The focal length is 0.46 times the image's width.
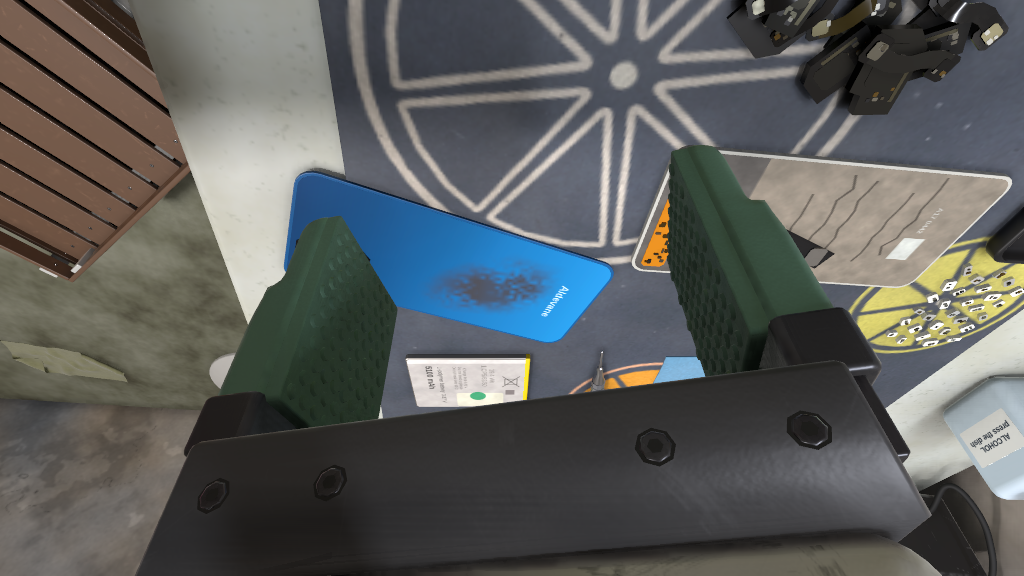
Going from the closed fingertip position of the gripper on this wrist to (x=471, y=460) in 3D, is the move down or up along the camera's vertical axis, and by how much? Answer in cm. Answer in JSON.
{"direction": "down", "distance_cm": 3.5}

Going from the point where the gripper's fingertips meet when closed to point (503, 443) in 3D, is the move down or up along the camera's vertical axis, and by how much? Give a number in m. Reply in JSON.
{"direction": "down", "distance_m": 0.033}

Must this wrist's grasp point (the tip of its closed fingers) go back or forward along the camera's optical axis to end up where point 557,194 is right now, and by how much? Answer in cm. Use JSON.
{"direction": "forward", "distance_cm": 9.6}

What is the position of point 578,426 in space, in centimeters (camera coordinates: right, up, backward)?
(0.9, -1.8, -6.4)

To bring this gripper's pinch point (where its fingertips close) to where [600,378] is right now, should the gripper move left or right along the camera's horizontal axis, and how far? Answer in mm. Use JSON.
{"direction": "right", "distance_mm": 59}

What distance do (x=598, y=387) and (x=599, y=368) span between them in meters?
0.018

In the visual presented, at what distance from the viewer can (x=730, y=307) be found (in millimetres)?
83

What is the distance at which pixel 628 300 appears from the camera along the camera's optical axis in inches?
11.11

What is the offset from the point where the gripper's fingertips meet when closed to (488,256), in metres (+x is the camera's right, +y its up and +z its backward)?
(-0.013, 0.004, -0.121)

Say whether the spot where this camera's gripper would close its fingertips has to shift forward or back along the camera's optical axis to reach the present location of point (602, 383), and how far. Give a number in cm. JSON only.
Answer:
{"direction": "forward", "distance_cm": 20.3}

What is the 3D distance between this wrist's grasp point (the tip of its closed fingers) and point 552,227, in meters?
0.113

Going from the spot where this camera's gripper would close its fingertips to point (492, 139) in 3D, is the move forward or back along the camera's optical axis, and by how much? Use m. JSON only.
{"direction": "forward", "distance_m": 0.075}

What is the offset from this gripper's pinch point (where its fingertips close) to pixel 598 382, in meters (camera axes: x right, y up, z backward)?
(0.058, -0.077, -0.202)

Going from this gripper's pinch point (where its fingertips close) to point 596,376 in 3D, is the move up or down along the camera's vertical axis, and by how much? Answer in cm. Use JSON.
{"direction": "down", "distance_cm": 7.2}

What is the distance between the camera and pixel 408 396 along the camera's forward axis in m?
0.357

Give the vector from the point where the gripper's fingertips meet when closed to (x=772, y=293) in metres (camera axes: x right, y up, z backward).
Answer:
(0.041, -0.013, 0.052)

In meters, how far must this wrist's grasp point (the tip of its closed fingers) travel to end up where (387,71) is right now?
0.099

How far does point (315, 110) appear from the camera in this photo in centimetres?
19.7
